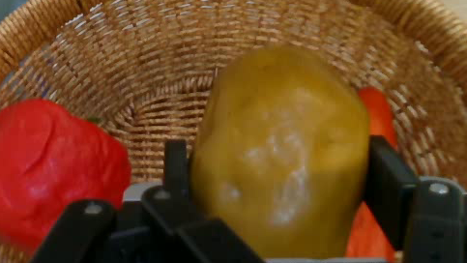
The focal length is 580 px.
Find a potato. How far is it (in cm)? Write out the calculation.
Location: (281, 147)
Edge pixels: (196, 138), (366, 167)
Apparent size = √((366 − 196)² + (167 − 138)²) = 172 px
Physical size ≈ 4.7 cm
Distance from the camera = focal length × physical size / apparent size = 580 × 4.7 / 172 = 15.8 cm
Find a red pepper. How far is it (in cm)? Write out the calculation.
Location: (41, 172)
Edge pixels: (8, 244), (76, 117)
Apparent size = √((76 − 8)² + (244 − 117)²) = 144 px
Physical size ≈ 6.1 cm
Distance from the camera = focal length × physical size / apparent size = 580 × 6.1 / 144 = 24.6 cm
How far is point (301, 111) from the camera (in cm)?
15.9
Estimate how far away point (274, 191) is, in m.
0.149
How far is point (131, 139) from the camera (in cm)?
32.0
